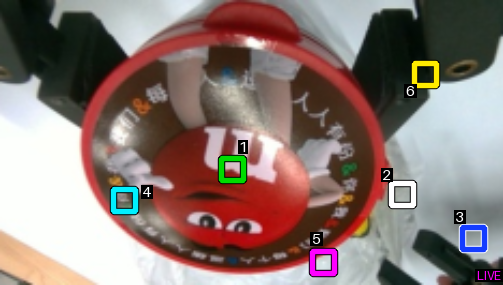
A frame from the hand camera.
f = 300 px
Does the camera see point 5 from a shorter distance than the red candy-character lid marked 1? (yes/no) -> No.
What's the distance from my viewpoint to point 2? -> Roughly 0.27 m.
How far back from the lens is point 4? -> Roughly 0.08 m.
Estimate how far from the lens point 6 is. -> Roughly 0.07 m.
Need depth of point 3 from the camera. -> Roughly 0.36 m.
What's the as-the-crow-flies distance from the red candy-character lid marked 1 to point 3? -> Roughly 0.42 m.
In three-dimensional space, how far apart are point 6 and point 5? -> Roughly 0.30 m.
